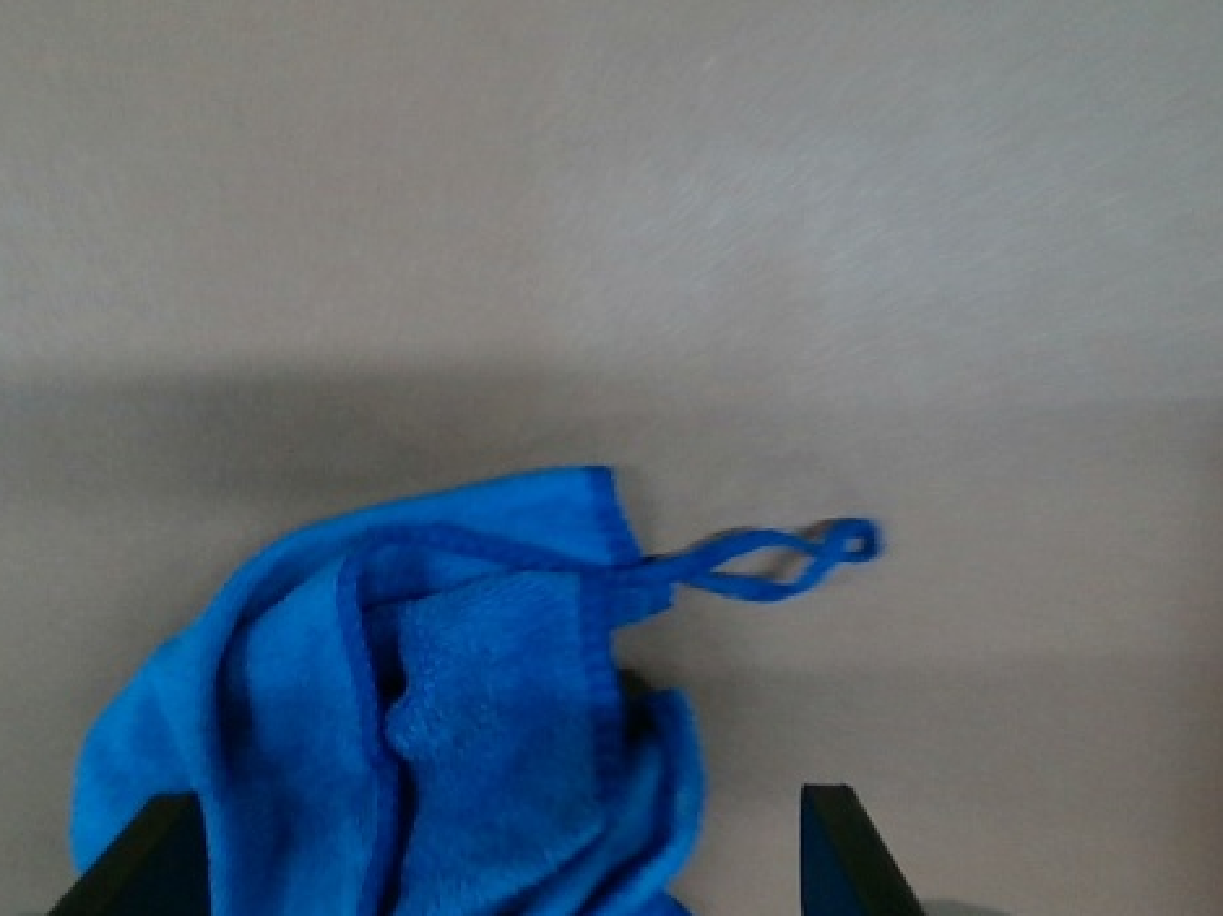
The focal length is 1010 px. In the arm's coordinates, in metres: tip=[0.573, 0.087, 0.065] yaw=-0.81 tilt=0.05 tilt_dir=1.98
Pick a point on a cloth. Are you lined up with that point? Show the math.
Cloth: pixel (422, 789)
Going straight down, the gripper lands at: (518, 750)
Gap right in the image ≈ -0.018 m
Gap up in the image ≈ -0.005 m
Image right, in the arm's axes = (cos(yaw), sin(yaw)) = (cos(-0.81), sin(-0.81)) = (0.689, -0.724)
Image up, in the arm's axes = (-sin(yaw), cos(yaw)) = (0.724, 0.689)
Move = gap right × image right + gap up × image up = -0.018 × (0.689, -0.724) + (-0.005) × (0.724, 0.689) = (-0.016, 0.010) m
Target = tip + move = (0.573, 0.087) + (-0.016, 0.010) = (0.557, 0.097) m
Length of the move = √((-0.016)² + 0.010²) = 0.019 m
Lined up (within 0.02 m)? 0.019 < 0.02, so yes
